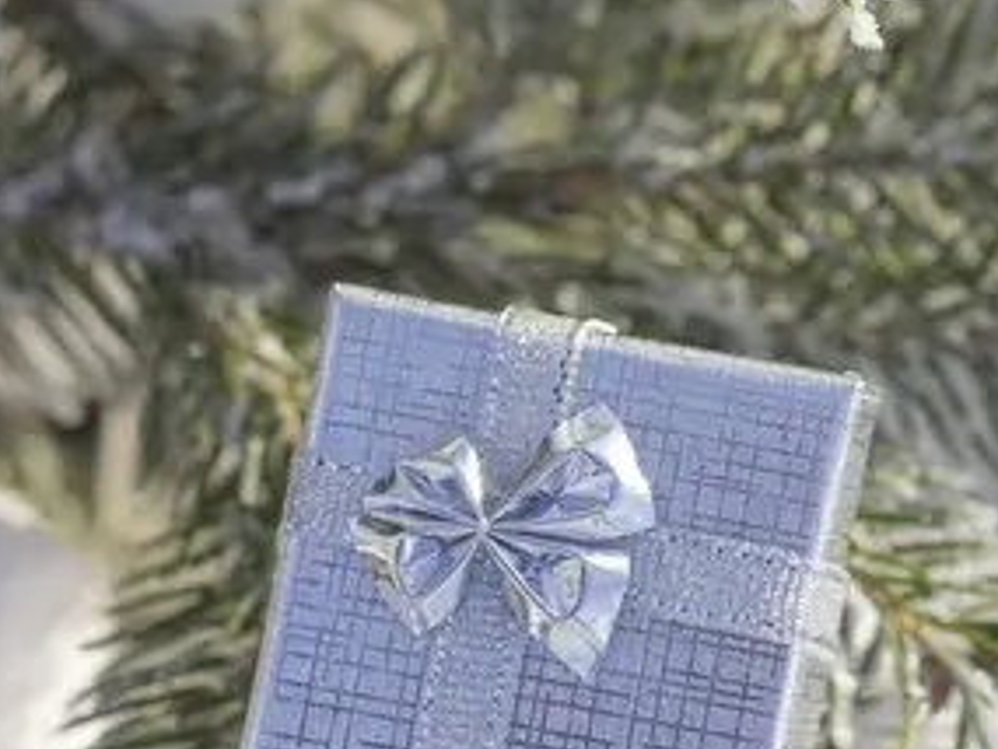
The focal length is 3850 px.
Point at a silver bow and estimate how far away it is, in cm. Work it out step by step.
Position in the image: (516, 533)
Opposite edges: (355, 544), (653, 523)
Apparent span = √((653 - 355)² + (544 - 523)²) = 299 px
Real span ≈ 2.8 cm
Depth = focal length × real span / apparent span = 3850 × 2.8 / 299 = 36.1 cm
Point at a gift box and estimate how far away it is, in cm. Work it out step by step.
Position in the image: (555, 603)
Opposite edges: (274, 596), (842, 603)
Apparent span = √((842 - 274)² + (603 - 596)²) = 568 px
Real span ≈ 5.3 cm
Depth = focal length × real span / apparent span = 3850 × 5.3 / 568 = 35.9 cm
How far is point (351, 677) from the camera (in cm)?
35.9
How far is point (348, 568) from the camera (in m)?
0.361
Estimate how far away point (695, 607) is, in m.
0.357
